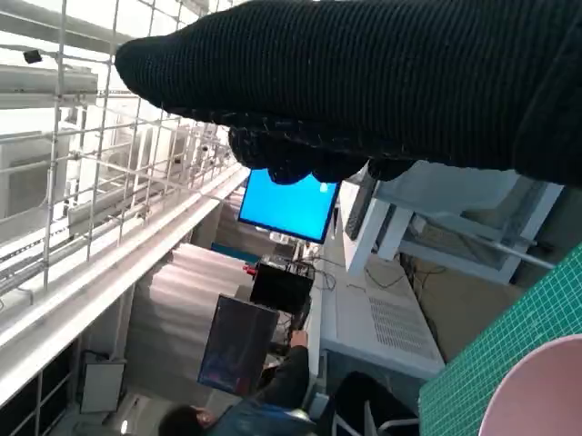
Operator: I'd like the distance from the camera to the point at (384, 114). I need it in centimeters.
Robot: The point at (384, 114) sits 6.3 cm from the camera.
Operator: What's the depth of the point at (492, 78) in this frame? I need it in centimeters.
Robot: In this image, the depth of the point at (492, 78) is roughly 5.6 cm.
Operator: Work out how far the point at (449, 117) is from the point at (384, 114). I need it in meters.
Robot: The distance of the point at (449, 117) from the point at (384, 114) is about 0.011 m.
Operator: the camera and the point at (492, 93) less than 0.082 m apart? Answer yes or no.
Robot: Yes.
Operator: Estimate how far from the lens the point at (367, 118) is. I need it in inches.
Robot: The depth of the point at (367, 118) is 2.5 in.
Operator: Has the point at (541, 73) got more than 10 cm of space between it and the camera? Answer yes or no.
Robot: No.
